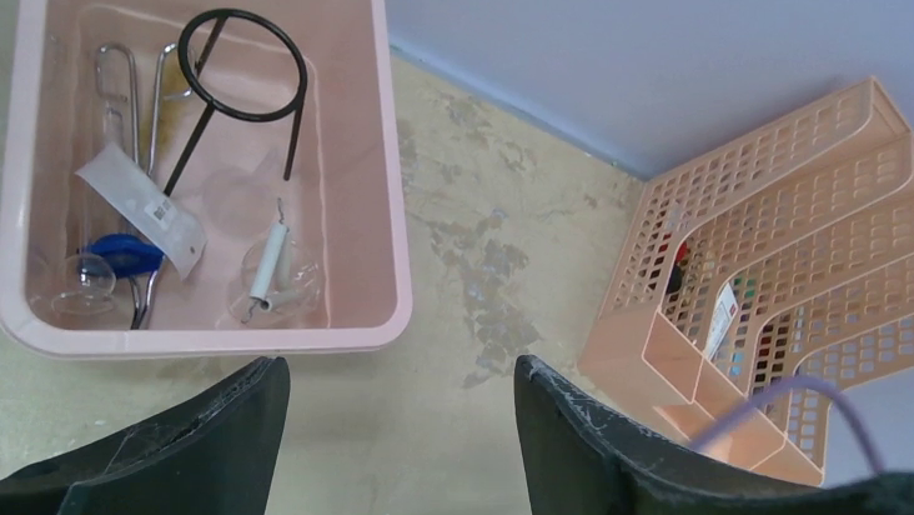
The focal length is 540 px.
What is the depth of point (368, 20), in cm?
39.2
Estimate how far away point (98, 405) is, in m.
0.364
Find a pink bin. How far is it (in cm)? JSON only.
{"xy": [83, 9], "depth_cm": 37.2}
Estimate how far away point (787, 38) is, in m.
0.525
